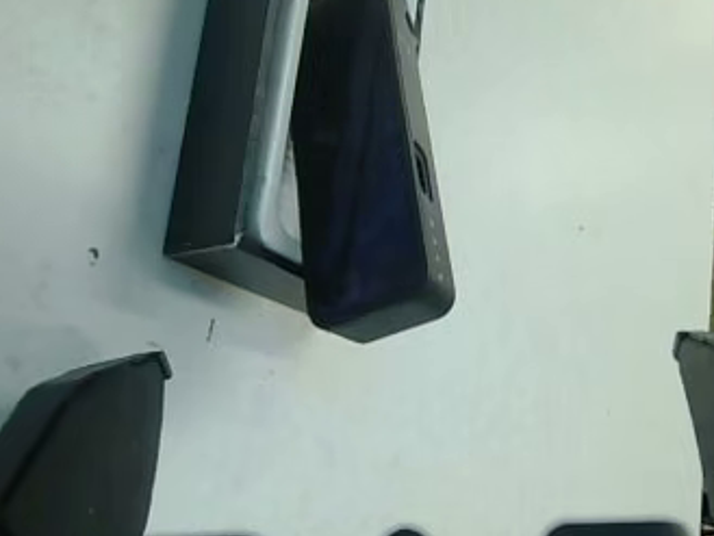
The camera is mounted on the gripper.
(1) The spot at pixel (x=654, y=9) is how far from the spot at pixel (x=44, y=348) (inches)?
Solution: 19.4 in
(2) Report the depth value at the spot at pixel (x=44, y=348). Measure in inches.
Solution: 4.5 in
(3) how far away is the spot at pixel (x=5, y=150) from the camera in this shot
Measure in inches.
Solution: 4.6 in
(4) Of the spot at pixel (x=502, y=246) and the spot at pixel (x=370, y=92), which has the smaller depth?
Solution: the spot at pixel (x=370, y=92)
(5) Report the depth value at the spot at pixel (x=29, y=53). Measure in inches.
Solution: 4.8 in
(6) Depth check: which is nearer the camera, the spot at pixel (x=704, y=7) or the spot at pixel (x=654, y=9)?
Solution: the spot at pixel (x=654, y=9)
